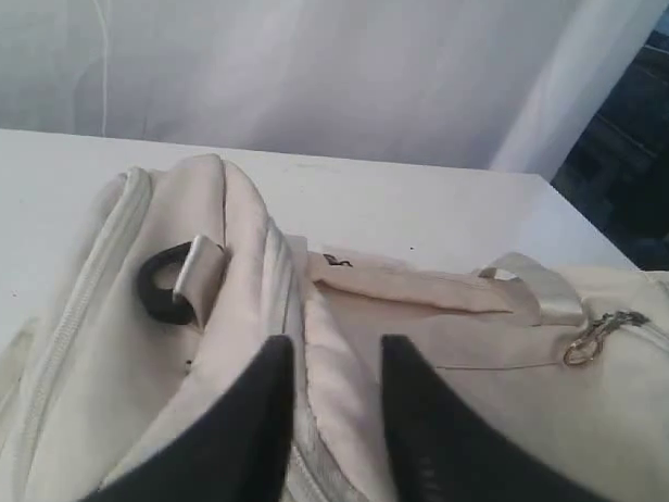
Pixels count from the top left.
Q1. Range to the spot at (437, 463)?
A) 2 inches
B) 1 inch
C) 3 inches
D) 5 inches
A1. C

Q2. Could you tell me how far apart the spot at (552, 42) and the spot at (437, 463) really are?
A) 16 inches
B) 8 inches
C) 35 inches
A2. C

Q3. How much distance separates the camera from the spot at (500, 452)? Roughly is fine.
A3. 3 inches

Q4. Need depth of the spot at (527, 199) from the camera.
A) 34 inches
B) 73 inches
A4. A

